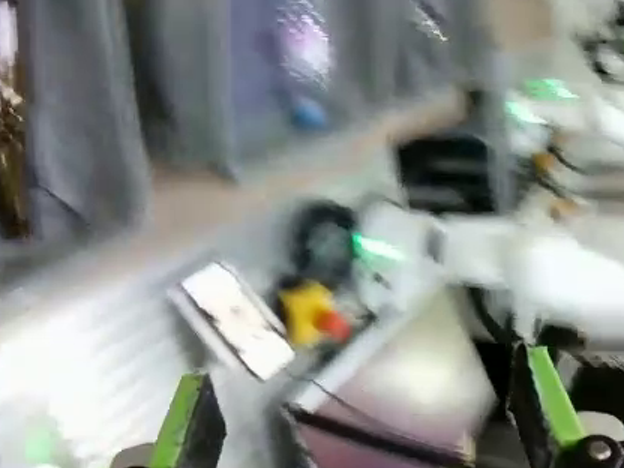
* **foreground pick, the surface at [578, 195] vs the surface at [350, 128]:** the surface at [350, 128]
* **sensor-to-surface at [188, 258] distance:** 27 inches
* **camera depth of the surface at [186, 164]:** 18 inches
* **3D distance between the surface at [186, 164] and the surface at [188, 258]:** 11 inches
* **the surface at [276, 356] or the surface at [321, 462] farther away:** the surface at [321, 462]
